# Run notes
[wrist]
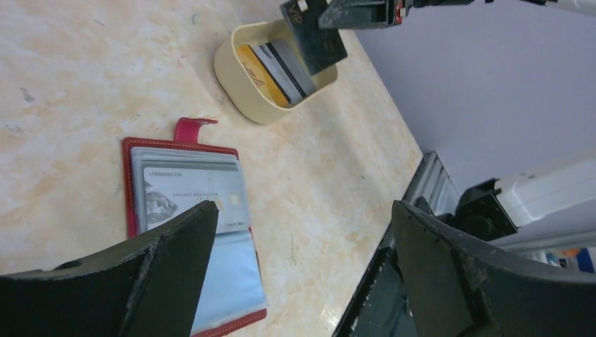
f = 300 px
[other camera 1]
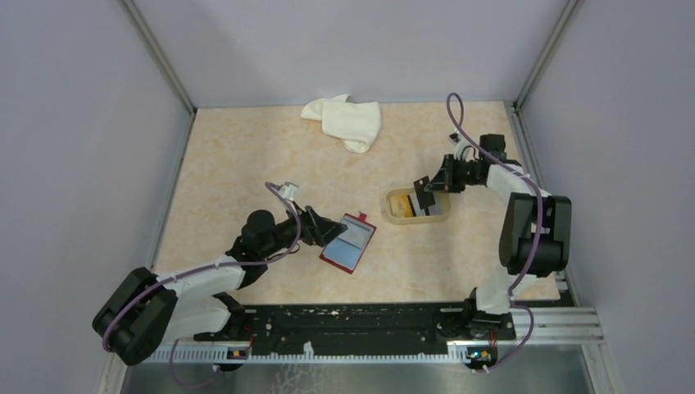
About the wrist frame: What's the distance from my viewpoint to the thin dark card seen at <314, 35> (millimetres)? 348 millimeters.
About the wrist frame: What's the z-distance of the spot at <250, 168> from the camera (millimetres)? 313 millimeters.
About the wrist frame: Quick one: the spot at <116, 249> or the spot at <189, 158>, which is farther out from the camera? The spot at <189, 158>.
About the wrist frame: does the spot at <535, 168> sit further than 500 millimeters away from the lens No.
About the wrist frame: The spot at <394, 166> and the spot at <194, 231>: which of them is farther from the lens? The spot at <394, 166>.
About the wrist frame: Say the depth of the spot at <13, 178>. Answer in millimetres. 179 millimeters.
